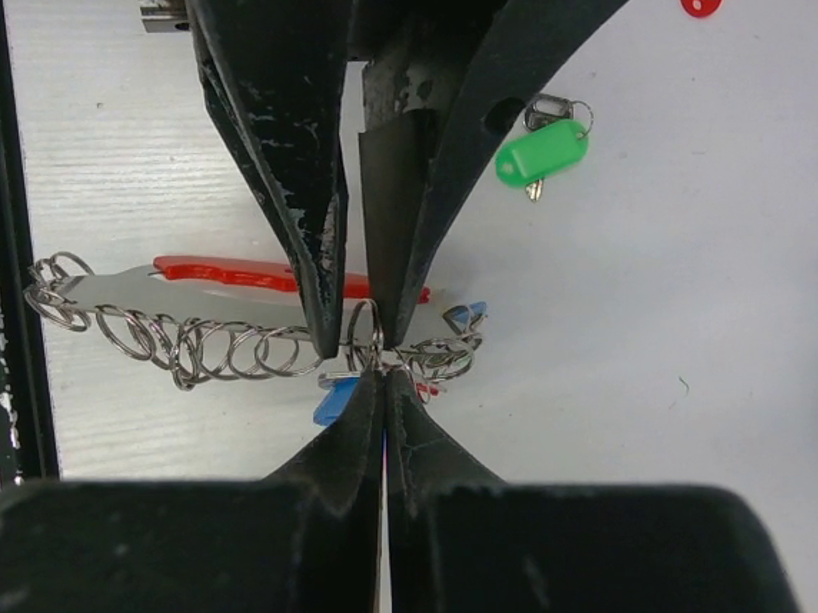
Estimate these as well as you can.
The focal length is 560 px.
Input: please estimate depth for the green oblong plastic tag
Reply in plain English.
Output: The depth of the green oblong plastic tag is 26.6 centimetres.
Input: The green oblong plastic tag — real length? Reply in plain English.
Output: The span of the green oblong plastic tag along its longest direction is 4.8 centimetres.
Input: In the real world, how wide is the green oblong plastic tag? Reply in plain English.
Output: A gripper closing on the green oblong plastic tag needs an opening of about 2.2 centimetres.
